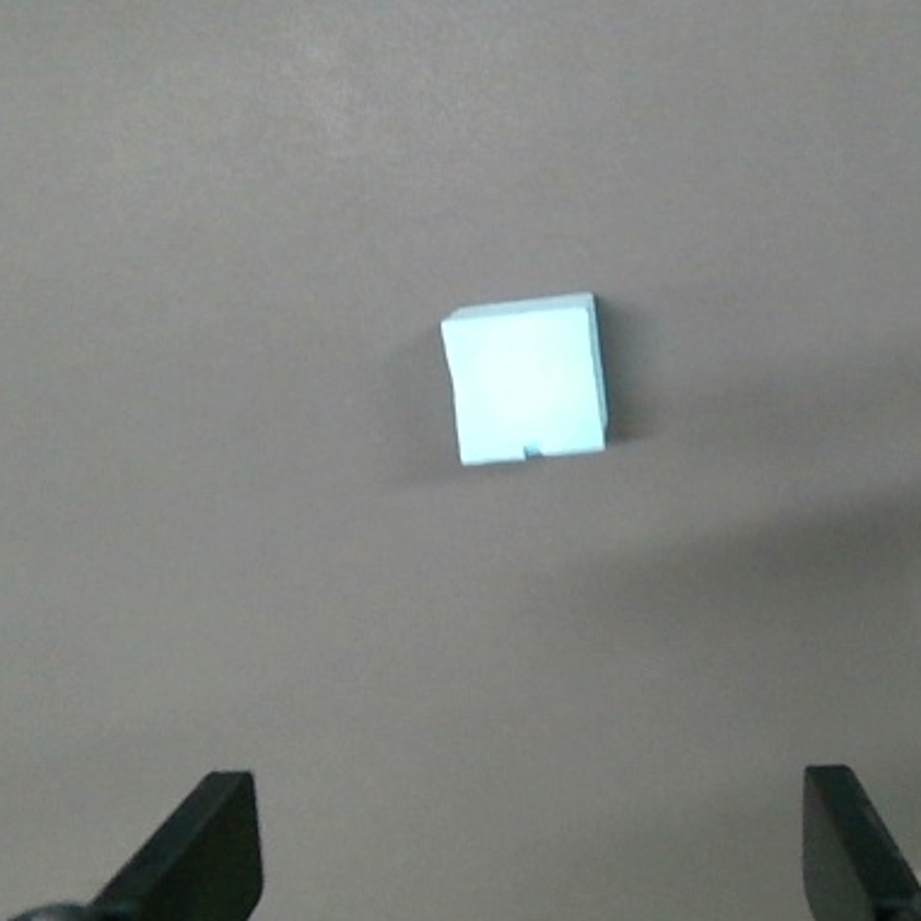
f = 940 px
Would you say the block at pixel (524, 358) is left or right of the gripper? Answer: left
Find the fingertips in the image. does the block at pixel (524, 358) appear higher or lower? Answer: higher
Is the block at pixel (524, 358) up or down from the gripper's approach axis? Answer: up
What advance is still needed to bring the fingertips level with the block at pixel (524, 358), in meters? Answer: 0.215
